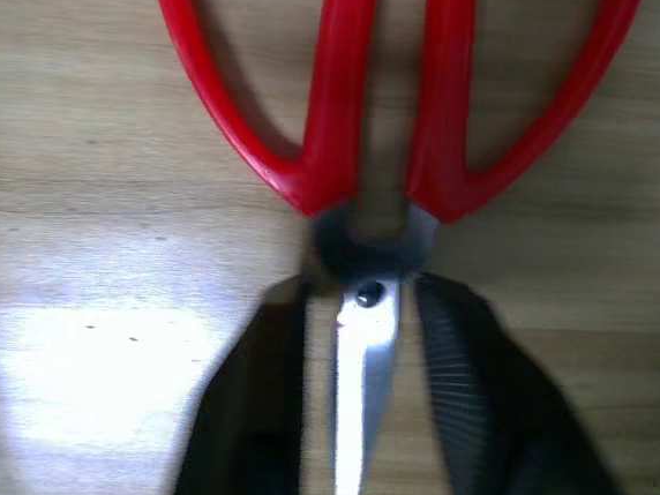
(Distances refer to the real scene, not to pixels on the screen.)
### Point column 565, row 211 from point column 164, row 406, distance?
11 centimeters

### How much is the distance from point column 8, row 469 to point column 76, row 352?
4 centimeters

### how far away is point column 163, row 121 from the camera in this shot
9 centimeters

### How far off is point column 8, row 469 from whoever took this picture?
11 centimeters

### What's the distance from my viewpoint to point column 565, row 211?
10 centimeters

